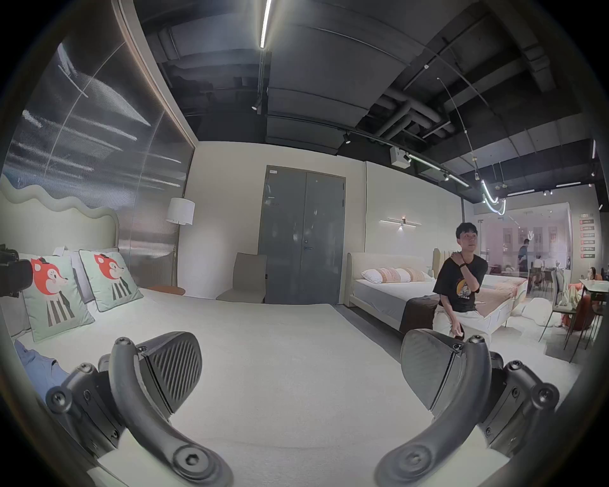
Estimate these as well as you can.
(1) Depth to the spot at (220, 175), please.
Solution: 2.69 m
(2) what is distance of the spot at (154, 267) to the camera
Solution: 1.81 m
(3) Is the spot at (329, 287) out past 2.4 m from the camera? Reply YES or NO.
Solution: YES
